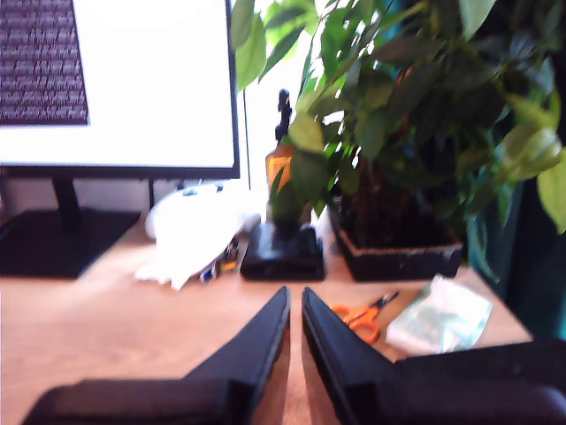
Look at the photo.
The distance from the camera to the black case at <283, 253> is 45.9 centimeters.
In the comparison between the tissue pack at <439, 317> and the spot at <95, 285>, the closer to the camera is the tissue pack at <439, 317>.
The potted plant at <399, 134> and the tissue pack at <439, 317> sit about 18.0 centimeters from each other.
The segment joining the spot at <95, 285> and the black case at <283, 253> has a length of 21.1 centimeters.
